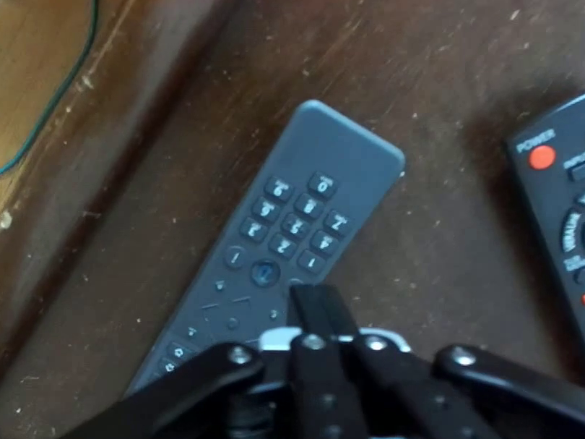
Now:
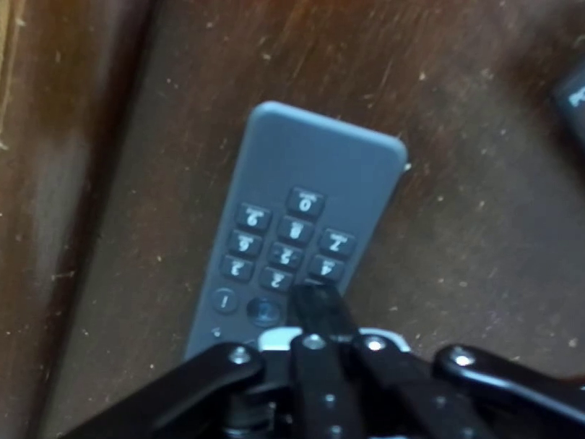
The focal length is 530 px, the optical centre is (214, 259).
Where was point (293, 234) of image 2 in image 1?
[306, 209]
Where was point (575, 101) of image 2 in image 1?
[520, 149]
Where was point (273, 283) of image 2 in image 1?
[279, 249]
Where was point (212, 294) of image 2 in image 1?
[226, 250]
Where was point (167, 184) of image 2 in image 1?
[199, 156]
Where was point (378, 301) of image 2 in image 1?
[346, 290]
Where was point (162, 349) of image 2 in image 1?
[152, 305]
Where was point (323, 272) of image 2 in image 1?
[322, 246]
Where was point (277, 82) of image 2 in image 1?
[309, 94]
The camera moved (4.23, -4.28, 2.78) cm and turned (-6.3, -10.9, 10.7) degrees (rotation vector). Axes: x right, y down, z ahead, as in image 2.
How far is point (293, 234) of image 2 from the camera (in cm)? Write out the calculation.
Match in image 1: (306, 209)
Lens distortion: small
Corrected for the turn = (306, 209) rotated by (6.3, 10.9, -10.7) degrees = (399, 118)
Disparity in y = 118 - 234 = -116 px
Pixels from centre = 118 - 259 = -141 px
Depth = (focal length * move down - pixels from centre * move ahead) / disparity = (530 * (-4.28) - (-141) * 2.78) / (-116) = (-2268.4 - (-391.98)) / (-116) = -1876.42 / (-116) = 16.2 cm
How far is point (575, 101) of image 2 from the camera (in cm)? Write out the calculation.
Match in image 1: (520, 149)
Lens distortion: small
Corrected for the turn = (520, 149) rotated by (6.3, 10.9, -10.7) degrees = (650, -11)
Disparity in y = -11 - 101 = -112 px
Pixels from centre = -11 - 259 = -270 px
Depth = (focal length * move down - pixels from centre * move ahead) / disparity = (530 * (-4.28) - (-270) * 2.78) / (-112) = (-2268.4 - (-750.6)) / (-112) = -1517.8 / (-112) = 13.6 cm
